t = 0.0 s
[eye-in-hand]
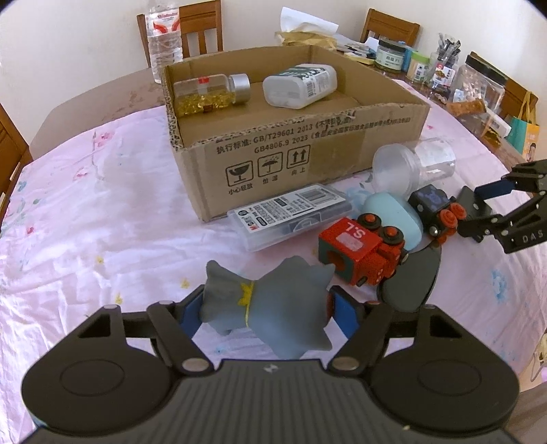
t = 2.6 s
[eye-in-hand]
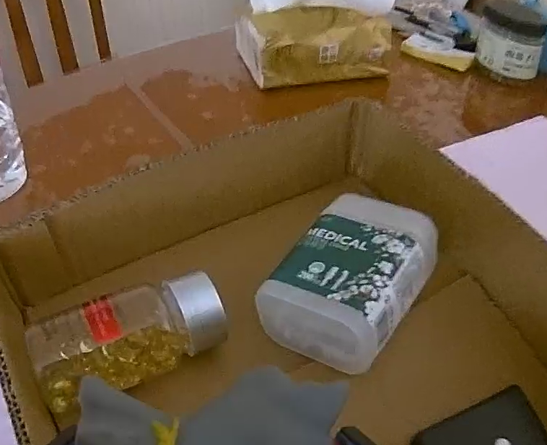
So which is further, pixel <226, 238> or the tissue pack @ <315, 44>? The tissue pack @ <315, 44>
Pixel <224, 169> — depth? 31.9 cm
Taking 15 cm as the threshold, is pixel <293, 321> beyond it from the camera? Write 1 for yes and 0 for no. 1
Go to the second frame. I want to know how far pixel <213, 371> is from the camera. 26.3 cm
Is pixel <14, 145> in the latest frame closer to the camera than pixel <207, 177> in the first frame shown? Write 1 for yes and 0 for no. 0
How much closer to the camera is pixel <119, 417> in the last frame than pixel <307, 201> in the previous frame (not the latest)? 7.1 cm
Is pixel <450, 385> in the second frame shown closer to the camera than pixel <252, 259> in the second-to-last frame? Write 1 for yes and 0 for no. 0
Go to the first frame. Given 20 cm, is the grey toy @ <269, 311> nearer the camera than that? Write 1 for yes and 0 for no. 1
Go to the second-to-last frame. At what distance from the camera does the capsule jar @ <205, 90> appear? 26.6 cm
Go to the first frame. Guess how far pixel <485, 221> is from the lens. 17.1 cm
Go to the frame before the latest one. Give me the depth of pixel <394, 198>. 20.2 cm
